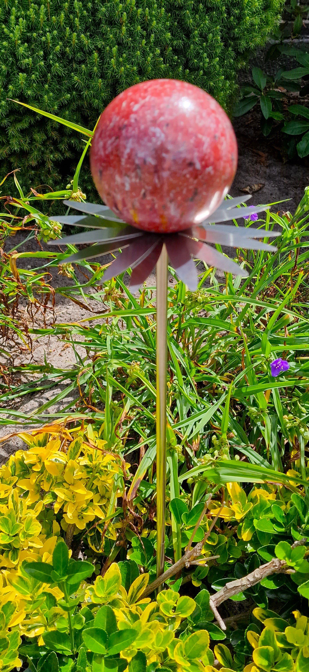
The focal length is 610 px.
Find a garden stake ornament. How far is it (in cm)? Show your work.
Position in the image: (163, 210)
Edges: (157, 573), (163, 79)
Span in the image = sqrt((163 - 157)^2 + (573 - 79)^2) = 494 px
True span ≈ 38.2 cm
Distance from the camera = focal length * true span / span in the image = 610 * 38.2 / 494 = 47.2 cm
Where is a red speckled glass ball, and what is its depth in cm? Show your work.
Position in the image: (163, 156)
Edges: (153, 231), (172, 79)
Span in the image = sqrt((172 - 153)^2 + (231 - 79)^2) = 153 px
True span ≈ 11.6 cm
Distance from the camera = focal length * true span / span in the image = 610 * 11.6 / 153 = 46.2 cm
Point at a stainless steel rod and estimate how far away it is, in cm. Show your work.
Position in the image: (161, 401)
Edges: (159, 576), (164, 245)
Span in the image = sqrt((164 - 159)^2 + (576 - 245)^2) = 331 px
True span ≈ 32.8 cm
Distance from the camera = focal length * true span / span in the image = 610 * 32.8 / 331 = 60.4 cm
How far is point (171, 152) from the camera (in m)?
0.45
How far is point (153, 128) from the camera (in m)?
0.45
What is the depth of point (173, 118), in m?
0.46
